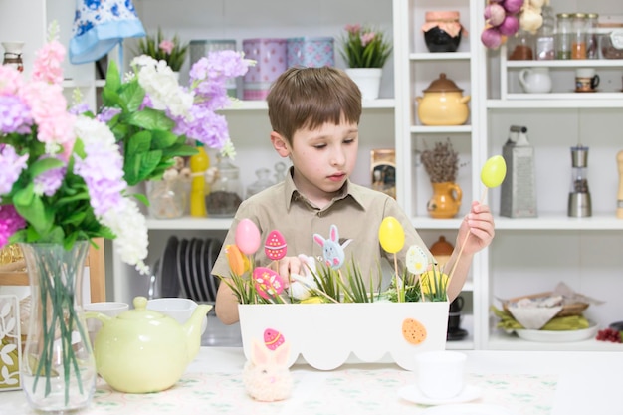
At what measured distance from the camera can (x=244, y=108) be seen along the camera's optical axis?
3.09m

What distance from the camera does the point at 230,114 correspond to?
3316 mm

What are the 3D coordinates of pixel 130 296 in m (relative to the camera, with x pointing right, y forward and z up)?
(-0.60, 3.24, -0.29)

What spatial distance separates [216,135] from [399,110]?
5.69ft

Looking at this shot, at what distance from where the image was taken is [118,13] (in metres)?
2.89

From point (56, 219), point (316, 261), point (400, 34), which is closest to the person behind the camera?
point (56, 219)

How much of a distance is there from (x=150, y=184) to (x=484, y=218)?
1814 millimetres

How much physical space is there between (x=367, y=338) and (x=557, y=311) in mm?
1701

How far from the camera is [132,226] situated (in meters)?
1.16

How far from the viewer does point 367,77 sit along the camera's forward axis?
3000mm

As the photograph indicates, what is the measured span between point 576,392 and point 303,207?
75 centimetres

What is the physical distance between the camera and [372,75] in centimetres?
300

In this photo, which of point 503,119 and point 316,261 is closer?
point 316,261

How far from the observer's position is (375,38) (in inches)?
118

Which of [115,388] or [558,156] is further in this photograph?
[558,156]

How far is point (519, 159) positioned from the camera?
300cm

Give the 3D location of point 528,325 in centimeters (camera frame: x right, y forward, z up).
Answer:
(67, 300, -37)

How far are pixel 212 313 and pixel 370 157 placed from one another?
737 mm

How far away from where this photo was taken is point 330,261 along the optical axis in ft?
4.71

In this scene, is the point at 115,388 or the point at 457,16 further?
the point at 457,16

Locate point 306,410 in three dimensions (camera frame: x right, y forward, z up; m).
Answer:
(-0.01, 1.30, -0.27)

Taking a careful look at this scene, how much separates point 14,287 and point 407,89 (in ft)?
5.14

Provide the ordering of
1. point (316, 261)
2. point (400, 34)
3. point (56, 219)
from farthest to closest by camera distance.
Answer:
point (400, 34) → point (316, 261) → point (56, 219)
